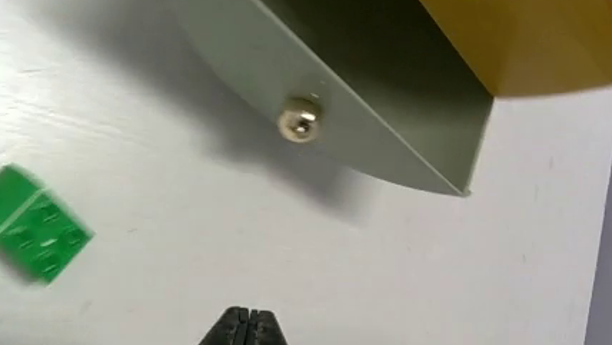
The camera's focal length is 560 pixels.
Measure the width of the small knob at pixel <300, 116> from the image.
2.0 cm
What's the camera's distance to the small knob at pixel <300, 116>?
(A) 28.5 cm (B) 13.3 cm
A
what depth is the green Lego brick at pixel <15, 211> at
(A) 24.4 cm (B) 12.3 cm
A
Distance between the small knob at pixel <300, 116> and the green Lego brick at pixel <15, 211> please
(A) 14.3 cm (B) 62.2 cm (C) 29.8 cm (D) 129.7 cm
A
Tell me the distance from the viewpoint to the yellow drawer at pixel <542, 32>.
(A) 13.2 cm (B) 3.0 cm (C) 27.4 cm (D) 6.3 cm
C
